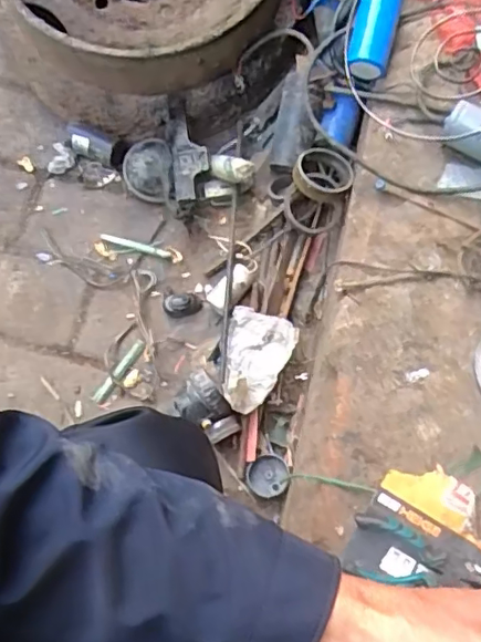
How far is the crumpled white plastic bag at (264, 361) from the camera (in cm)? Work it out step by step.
Edge pixels: (271, 315), (241, 415)
Physical size ≈ 13.6 cm
Size in the image = √((271 - 241)² + (415 - 315)²) = 104 px
Focal length ≈ 620 px
Depth = focal length × physical size / size in the image = 620 × 13.6 / 104 = 81.1 cm
